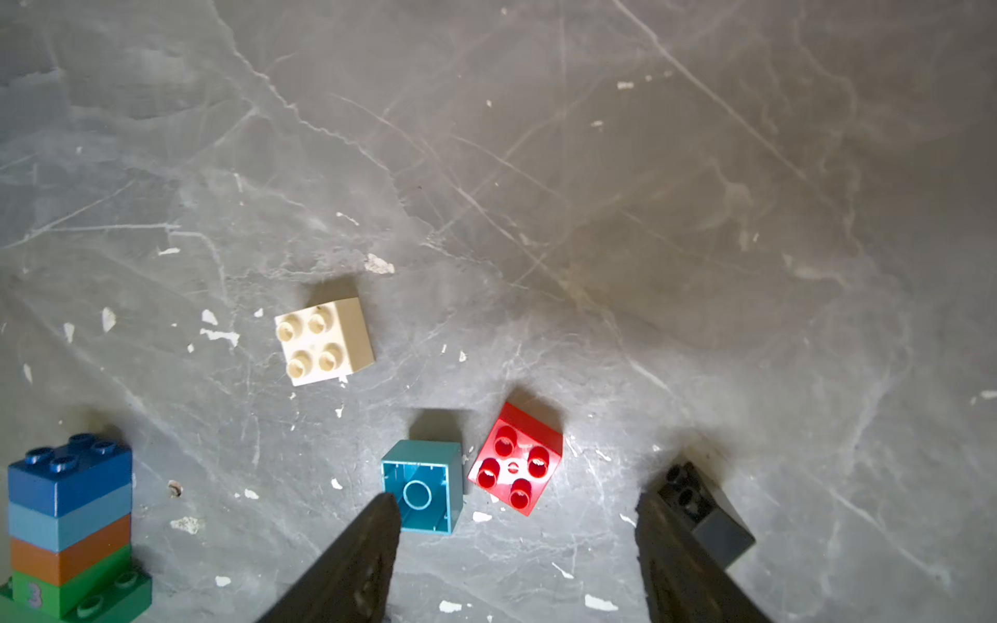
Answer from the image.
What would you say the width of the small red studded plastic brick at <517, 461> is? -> About 3.1 centimeters.
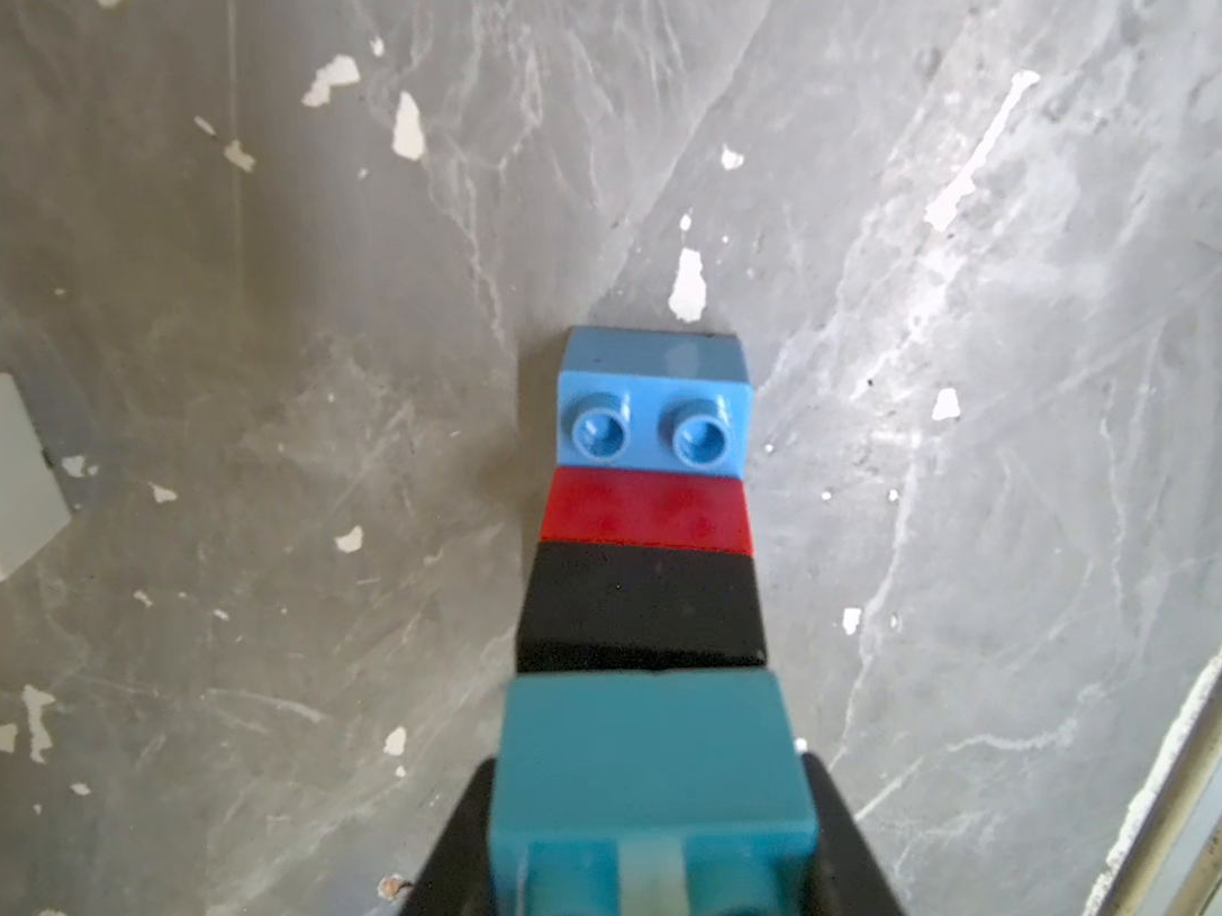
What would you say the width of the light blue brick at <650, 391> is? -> About 3.1 centimeters.
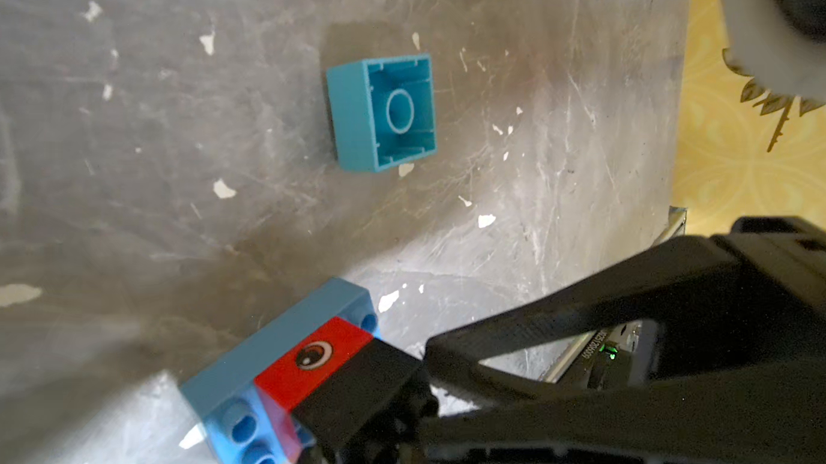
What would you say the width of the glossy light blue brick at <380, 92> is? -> About 3.5 centimeters.
